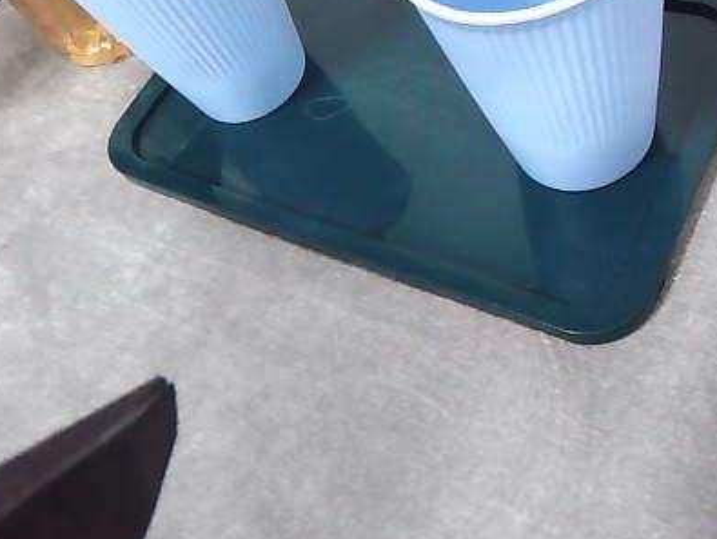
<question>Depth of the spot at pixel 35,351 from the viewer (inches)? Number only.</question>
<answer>14.6</answer>
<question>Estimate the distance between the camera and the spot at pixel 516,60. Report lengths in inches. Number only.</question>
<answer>9.1</answer>
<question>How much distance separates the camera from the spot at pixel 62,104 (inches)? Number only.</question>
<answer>17.6</answer>
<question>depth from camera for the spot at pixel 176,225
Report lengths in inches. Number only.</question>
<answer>14.8</answer>
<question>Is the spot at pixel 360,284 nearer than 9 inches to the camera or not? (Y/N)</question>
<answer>N</answer>
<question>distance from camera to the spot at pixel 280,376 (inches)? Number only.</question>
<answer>12.7</answer>
